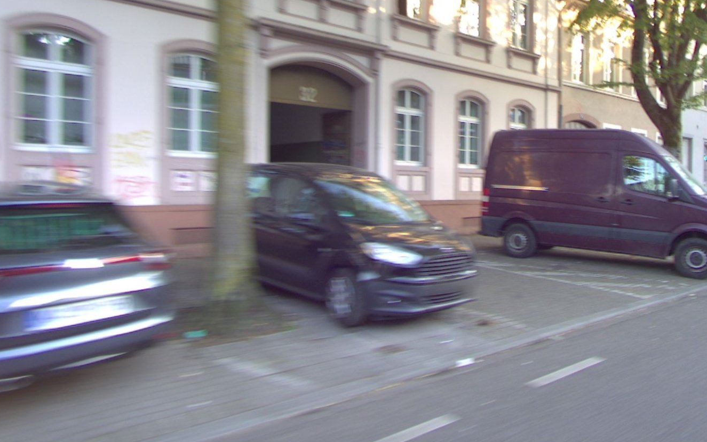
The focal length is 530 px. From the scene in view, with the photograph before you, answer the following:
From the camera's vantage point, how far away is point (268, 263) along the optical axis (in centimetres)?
674

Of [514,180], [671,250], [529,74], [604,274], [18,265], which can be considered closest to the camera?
[18,265]

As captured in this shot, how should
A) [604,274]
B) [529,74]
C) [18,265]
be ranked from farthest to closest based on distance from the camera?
[529,74] → [604,274] → [18,265]

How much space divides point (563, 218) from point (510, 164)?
5.04ft

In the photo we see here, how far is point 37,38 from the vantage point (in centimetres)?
924

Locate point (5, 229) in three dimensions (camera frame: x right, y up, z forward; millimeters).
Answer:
(-2155, -43, 3532)

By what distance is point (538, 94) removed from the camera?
1592 cm

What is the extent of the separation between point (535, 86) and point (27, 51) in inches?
509

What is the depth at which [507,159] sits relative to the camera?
35.5ft

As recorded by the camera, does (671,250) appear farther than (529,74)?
No

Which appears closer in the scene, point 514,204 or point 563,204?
point 563,204

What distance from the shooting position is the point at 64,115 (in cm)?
953

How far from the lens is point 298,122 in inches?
595

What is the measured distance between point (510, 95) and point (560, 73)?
2681 mm

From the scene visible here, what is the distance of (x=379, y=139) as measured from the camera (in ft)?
40.7

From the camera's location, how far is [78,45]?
959 cm

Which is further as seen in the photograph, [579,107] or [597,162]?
[579,107]

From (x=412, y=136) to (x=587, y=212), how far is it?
5481mm

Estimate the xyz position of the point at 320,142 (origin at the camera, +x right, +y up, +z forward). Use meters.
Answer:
(-0.85, 2.02, 14.15)

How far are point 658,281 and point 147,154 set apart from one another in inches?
350

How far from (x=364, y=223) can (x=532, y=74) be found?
12.2m

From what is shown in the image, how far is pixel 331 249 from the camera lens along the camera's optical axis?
19.1 feet

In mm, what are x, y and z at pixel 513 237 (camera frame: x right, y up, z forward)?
(3333, -325, 10782)
